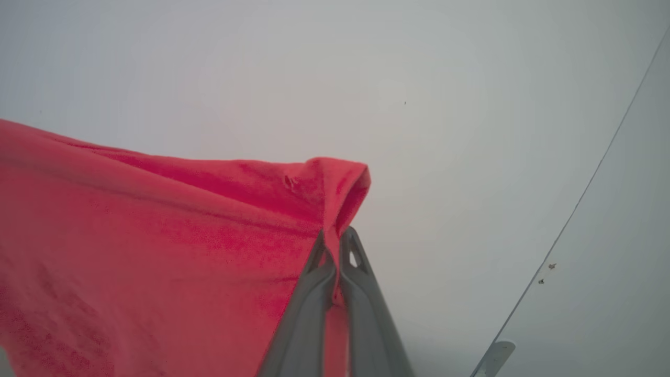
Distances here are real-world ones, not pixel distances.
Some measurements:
dist pixel (292, 39) to pixel (369, 75)? Answer in a sentence. Answer: From pixel (292, 39) to pixel (369, 75) it is 5.0 inches.
Can you tell if pixel (369, 75) is more than 20 inches away from the camera? Answer: No
Tell me the distance between the camera and pixel (297, 45). Answer in a sentence. Answer: The camera is separated from pixel (297, 45) by 15.2 inches.
For this image, determine the depth of pixel (292, 39). Answer in a sentence. Answer: Measured from the camera, pixel (292, 39) is 15.2 inches away.
How far off is pixel (279, 45) from whoever took this picture? Answer in a sentence. Answer: Pixel (279, 45) is at a depth of 15.4 inches.
please estimate depth for pixel (296, 52)
Answer in a sentence. Answer: From the viewpoint of this photo, pixel (296, 52) is 15.3 inches away.
